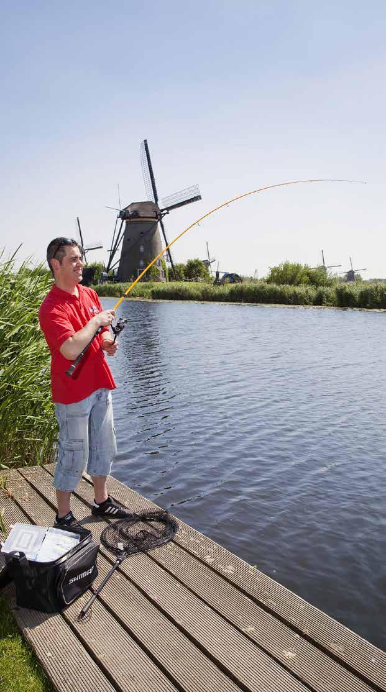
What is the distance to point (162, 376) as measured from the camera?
13633 mm

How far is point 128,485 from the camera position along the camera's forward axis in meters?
6.75

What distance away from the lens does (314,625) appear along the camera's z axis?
2.78m

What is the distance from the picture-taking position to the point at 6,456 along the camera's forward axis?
5.07 metres

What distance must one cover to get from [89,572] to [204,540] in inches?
36.4

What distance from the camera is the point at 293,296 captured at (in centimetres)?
3759

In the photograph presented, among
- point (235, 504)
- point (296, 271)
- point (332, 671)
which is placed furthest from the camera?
point (296, 271)

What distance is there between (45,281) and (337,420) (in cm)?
577

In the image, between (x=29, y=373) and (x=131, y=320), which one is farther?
(x=131, y=320)

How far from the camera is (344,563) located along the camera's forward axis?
485 cm

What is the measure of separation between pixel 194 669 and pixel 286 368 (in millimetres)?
12028

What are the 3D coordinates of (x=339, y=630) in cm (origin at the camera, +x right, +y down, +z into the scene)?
(75, 146, 275)

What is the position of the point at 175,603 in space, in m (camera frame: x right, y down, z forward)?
(-0.10, 1.42, 2.95)

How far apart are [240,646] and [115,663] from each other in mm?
602

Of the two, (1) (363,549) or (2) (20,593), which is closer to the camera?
(2) (20,593)

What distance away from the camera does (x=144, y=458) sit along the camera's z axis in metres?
7.83

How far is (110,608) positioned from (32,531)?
0.61 metres

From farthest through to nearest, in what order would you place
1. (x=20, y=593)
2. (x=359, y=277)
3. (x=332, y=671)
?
(x=359, y=277) > (x=20, y=593) > (x=332, y=671)

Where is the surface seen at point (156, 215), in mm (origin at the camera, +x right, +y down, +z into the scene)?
(-3560, -12920, 52938)

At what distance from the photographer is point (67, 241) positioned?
134 inches

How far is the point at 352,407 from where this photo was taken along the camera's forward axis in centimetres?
1012

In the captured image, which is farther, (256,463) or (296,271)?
(296,271)

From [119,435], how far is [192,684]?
6716 mm
